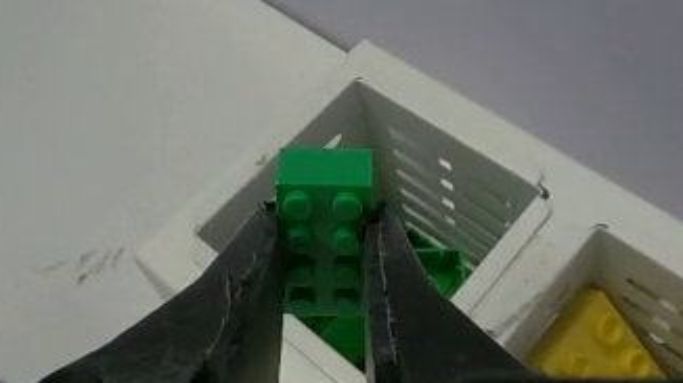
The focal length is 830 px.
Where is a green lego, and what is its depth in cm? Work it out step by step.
Pixel: (325, 185)
Edges: (324, 149), (324, 314)
Size in the image = 314 − 149 = 165 px
True size ≈ 2.9 cm
Distance = focal length × true size ÷ size in the image = 830 × 2.9 ÷ 165 = 14.6 cm
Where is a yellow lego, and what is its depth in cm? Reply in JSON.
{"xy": [591, 342], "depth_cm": 24.6}
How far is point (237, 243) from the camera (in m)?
0.127
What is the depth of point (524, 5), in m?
0.334
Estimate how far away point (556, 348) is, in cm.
24.3
